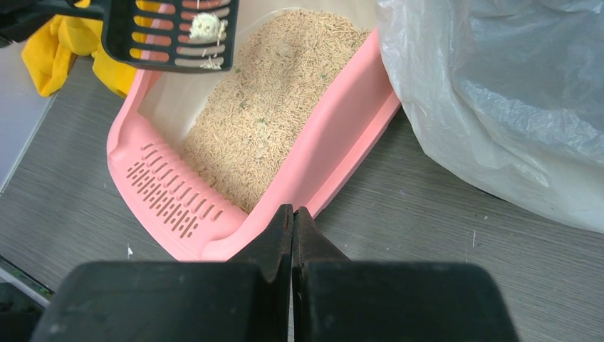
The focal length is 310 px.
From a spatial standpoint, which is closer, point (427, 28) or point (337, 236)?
point (427, 28)

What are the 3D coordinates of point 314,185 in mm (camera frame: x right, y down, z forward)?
(14, 9, 273)

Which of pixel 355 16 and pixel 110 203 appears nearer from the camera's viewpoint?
pixel 355 16

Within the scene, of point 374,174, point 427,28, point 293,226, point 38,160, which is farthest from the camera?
point 38,160

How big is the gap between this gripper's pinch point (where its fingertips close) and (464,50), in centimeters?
12.1

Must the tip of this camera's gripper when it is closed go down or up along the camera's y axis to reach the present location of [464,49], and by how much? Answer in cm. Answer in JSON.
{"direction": "up", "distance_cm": 8.2}

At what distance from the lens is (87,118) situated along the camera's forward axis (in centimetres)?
53.5

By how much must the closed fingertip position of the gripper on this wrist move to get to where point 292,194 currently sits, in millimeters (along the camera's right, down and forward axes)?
(-2, -2, 111)

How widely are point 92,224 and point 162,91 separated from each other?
23.6cm

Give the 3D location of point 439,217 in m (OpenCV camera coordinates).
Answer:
(0.150, 0.045, 0.325)

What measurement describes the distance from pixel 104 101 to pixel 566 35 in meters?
0.611

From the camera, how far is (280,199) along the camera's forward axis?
26.1 cm

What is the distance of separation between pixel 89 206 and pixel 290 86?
36.4 centimetres

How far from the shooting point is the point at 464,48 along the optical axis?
0.513 feet

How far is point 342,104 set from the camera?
24.2cm

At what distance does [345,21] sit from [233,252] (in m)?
0.322

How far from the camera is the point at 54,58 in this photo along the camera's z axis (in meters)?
0.586

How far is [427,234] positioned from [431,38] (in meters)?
0.210

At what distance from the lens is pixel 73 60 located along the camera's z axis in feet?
1.957

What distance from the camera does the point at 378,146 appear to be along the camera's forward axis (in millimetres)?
366

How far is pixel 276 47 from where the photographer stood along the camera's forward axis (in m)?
0.421

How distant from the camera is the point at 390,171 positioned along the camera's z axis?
35.4 cm

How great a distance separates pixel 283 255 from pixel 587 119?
0.151m

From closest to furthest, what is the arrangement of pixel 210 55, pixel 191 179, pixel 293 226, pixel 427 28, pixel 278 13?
pixel 293 226
pixel 427 28
pixel 210 55
pixel 191 179
pixel 278 13

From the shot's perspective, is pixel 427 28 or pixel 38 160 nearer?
pixel 427 28

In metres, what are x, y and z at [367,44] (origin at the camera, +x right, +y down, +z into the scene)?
(0.054, -0.102, 0.240)

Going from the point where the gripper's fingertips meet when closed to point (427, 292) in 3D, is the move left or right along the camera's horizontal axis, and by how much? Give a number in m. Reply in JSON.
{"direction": "right", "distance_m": 0.017}
